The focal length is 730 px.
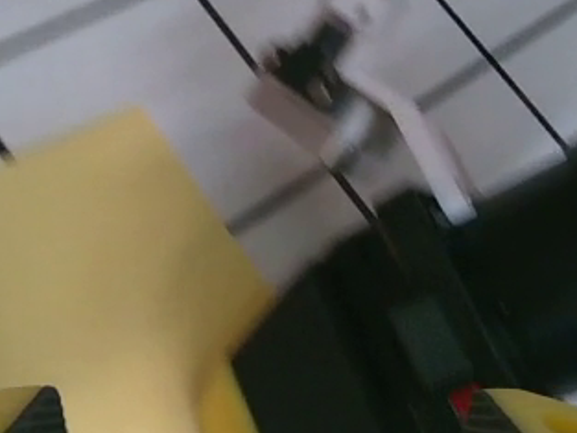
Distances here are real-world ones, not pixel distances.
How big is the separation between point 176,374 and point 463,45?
0.625ft

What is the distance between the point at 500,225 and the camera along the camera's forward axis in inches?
7.01

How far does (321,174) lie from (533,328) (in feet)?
0.404

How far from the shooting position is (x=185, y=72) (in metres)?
0.274

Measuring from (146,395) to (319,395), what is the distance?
0.068m

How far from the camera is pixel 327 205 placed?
274mm

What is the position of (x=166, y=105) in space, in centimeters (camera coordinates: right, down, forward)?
(-4.5, -4.1, 26.7)

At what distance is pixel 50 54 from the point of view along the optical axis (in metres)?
0.259

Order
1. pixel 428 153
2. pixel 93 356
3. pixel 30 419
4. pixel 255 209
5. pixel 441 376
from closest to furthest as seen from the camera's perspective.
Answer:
pixel 30 419, pixel 441 376, pixel 428 153, pixel 93 356, pixel 255 209

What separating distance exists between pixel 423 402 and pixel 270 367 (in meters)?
0.049

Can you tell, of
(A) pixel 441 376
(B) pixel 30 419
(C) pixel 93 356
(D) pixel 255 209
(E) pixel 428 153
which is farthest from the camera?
(D) pixel 255 209

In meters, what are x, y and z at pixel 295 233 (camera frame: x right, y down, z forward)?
(0.002, 0.006, 0.266)

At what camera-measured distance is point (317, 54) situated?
20.1cm

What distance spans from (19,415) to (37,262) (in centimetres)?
16.1

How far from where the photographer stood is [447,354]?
15.8 centimetres

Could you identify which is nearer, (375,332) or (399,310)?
(399,310)

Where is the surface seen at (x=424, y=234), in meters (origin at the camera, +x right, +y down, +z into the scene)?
(0.030, 0.004, 0.161)

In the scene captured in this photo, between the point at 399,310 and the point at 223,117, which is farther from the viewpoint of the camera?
the point at 223,117

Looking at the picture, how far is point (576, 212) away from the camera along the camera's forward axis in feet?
0.560

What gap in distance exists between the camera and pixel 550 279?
0.169m

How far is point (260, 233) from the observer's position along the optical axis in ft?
0.859

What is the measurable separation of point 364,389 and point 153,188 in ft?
0.358

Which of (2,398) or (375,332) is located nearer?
(2,398)
